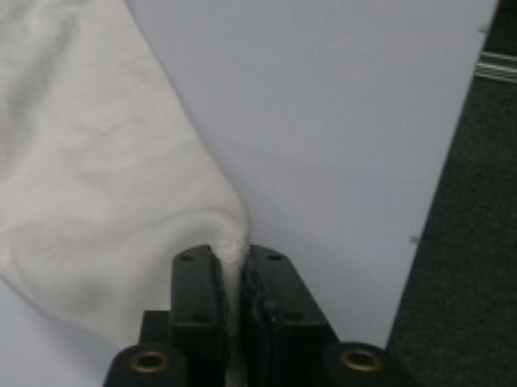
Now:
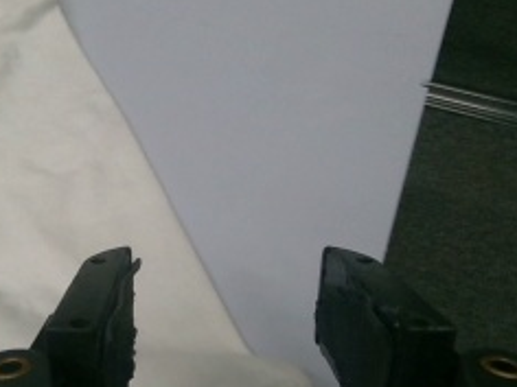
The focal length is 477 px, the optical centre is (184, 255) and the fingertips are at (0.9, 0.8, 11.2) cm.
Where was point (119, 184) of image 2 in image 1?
[158, 136]
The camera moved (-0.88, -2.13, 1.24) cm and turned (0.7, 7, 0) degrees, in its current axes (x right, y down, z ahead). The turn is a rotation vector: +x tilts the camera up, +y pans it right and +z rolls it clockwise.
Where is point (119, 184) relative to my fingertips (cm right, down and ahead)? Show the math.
Same point in image 1: (158, 136)
Lens distortion: small
Corrected for the turn = (158, 136) rotated by (-0.7, -7, 0) degrees = (99, 141)
Shift in y = 141 - 184 = -43 px
Pixels from centre = 141 - 255 = -114 px
Depth = (focal length * move down - pixels from centre * move ahead) / shift = (477 * (-2.13) - (-114) * 1.24) / (-43) = (-1016.01 - (-141.36)) / (-43) = -874.65 / (-43) = 20.3 cm
Right of the camera = (x - centre x) * depth / focal length = (119 - 184) * 20.3 / 477 = -2.8 cm
Down from the camera = (y - centre y) * depth / focal length = (184 - 255) * 20.3 / 477 = -3.0 cm
From the fingertips = (right, down, depth) - fingertips = (-2.8, -3.0, 20.3) - (0.9, 0.8, 11.2) = (-3.7, -3.8, 9.1) cm
Would the fingertips close on that exact spot? no
